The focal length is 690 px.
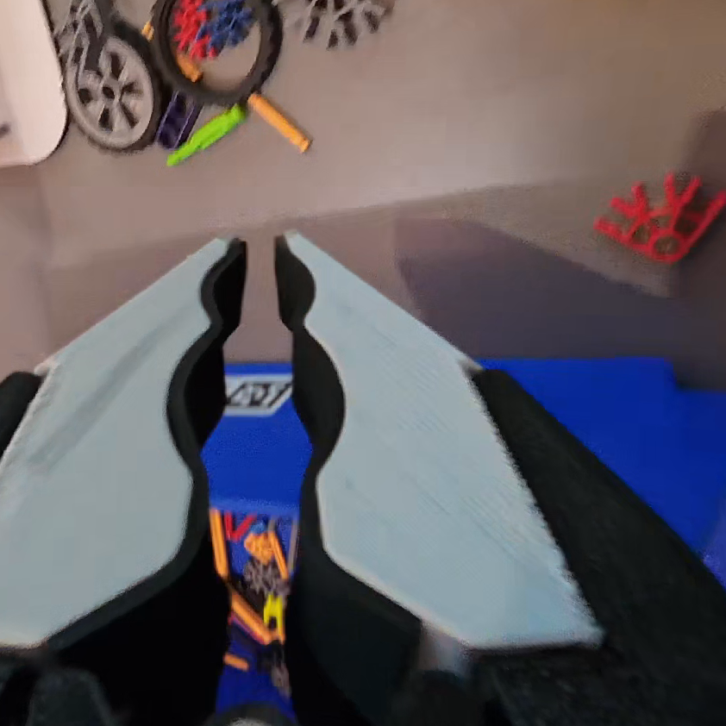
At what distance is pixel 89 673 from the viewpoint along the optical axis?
6.3 centimetres

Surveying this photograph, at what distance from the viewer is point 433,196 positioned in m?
0.223

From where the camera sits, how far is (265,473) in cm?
18.8

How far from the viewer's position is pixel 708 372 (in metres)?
0.223

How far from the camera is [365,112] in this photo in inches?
8.52

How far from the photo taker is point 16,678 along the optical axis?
0.193 feet

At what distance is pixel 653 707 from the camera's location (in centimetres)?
6.5
